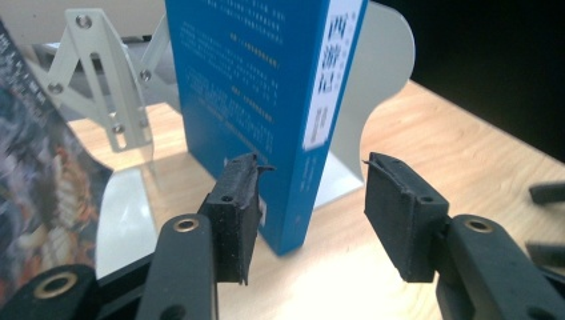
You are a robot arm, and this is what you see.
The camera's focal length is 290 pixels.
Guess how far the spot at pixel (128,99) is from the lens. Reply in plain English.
Somewhere near 26 cm.
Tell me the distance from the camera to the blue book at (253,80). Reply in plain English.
Maybe 18 cm.
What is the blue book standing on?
The wooden surface
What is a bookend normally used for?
Holding books upright
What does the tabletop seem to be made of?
Light wood
